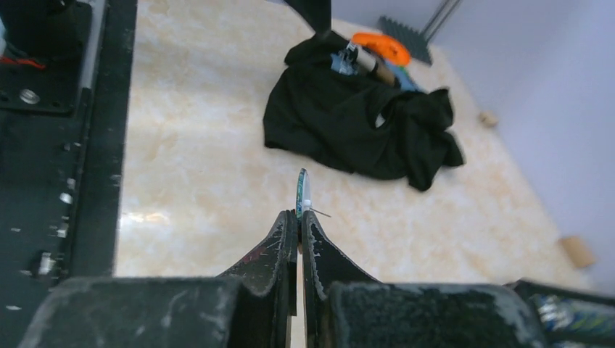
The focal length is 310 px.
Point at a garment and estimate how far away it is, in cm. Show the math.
Pixel: (325, 104)
Opposite edges: (274, 86), (456, 144)
Apparent size = √((456 − 274)² + (144 − 86)²) = 191 px
Physical size ≈ 30.4 cm
Depth = focal length × physical size ÷ apparent size = 310 × 30.4 ÷ 191 = 49.3 cm
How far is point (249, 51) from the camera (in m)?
0.514
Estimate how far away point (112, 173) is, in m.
0.324
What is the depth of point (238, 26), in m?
0.540
